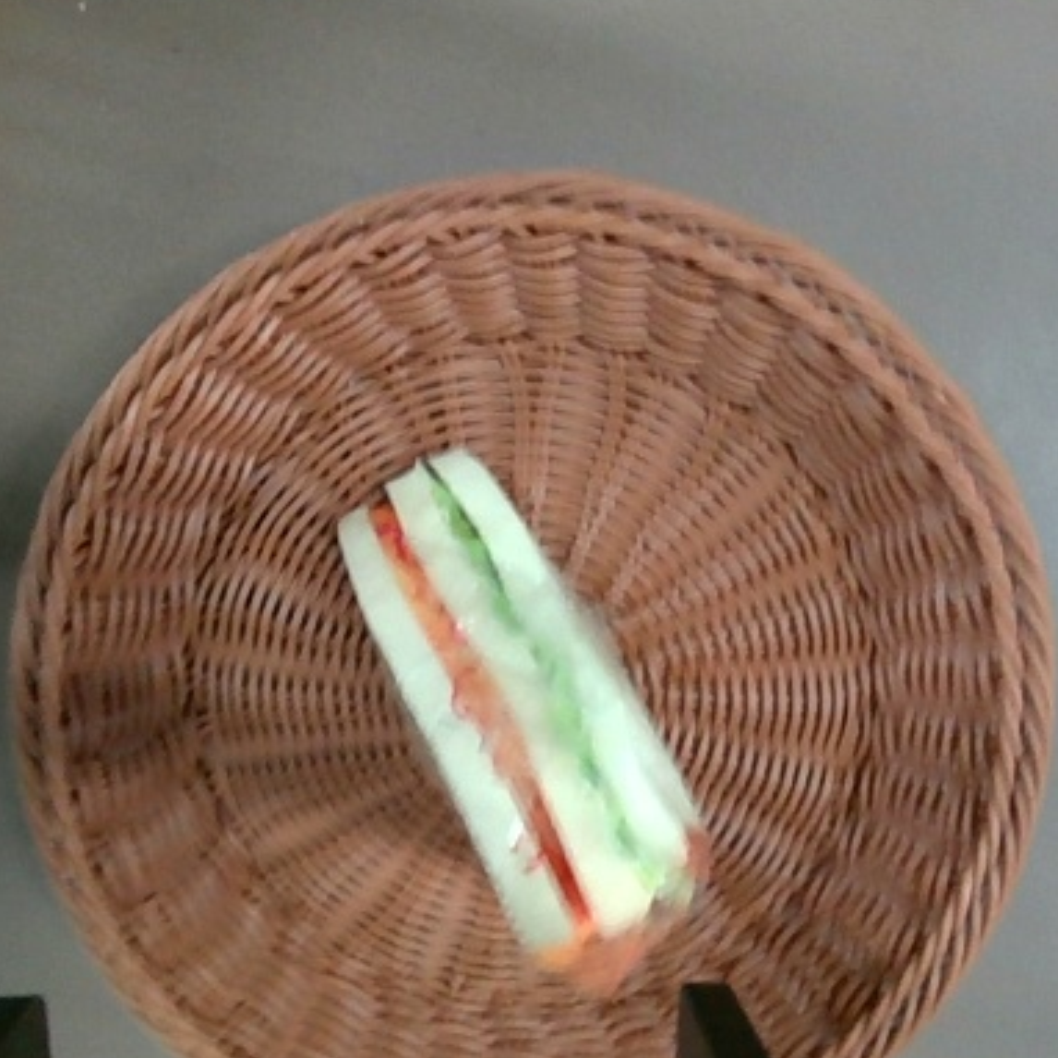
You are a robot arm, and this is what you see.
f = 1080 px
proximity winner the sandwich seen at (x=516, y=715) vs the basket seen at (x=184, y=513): sandwich
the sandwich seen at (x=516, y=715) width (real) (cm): 5.0
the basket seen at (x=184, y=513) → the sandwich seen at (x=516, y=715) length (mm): 137
